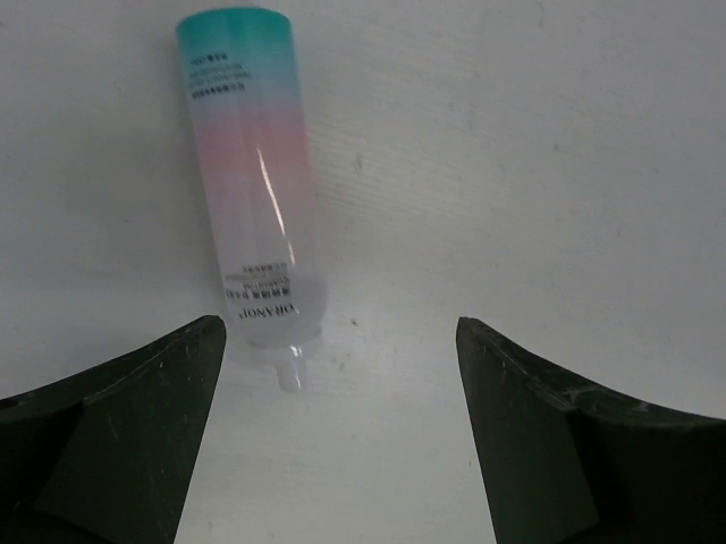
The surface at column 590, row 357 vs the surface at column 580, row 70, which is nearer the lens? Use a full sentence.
Out of the surface at column 590, row 357 and the surface at column 580, row 70, closest to the camera is the surface at column 580, row 70.

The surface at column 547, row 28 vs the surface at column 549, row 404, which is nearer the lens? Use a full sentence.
Out of the surface at column 547, row 28 and the surface at column 549, row 404, closest to the camera is the surface at column 549, row 404.

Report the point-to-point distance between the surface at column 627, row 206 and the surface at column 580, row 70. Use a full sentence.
The distance of the surface at column 627, row 206 from the surface at column 580, row 70 is about 8.6 cm.

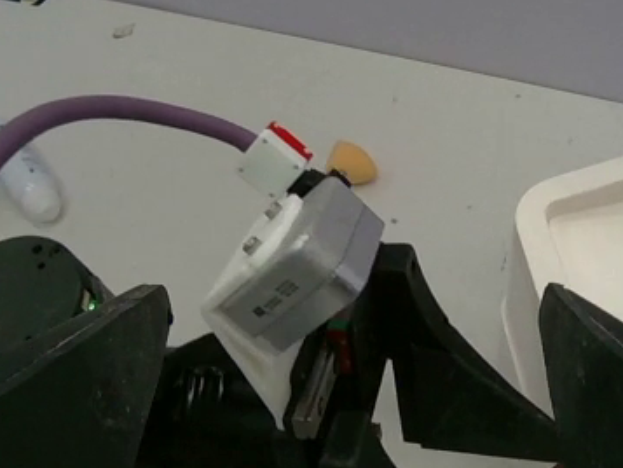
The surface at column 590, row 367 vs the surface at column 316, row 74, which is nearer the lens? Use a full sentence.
Out of the surface at column 590, row 367 and the surface at column 316, row 74, closest to the camera is the surface at column 590, row 367.

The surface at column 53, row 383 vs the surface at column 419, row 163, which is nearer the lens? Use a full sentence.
Out of the surface at column 53, row 383 and the surface at column 419, row 163, closest to the camera is the surface at column 53, row 383.

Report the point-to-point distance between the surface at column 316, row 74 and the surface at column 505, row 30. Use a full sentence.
The distance of the surface at column 316, row 74 from the surface at column 505, row 30 is about 22.0 cm.

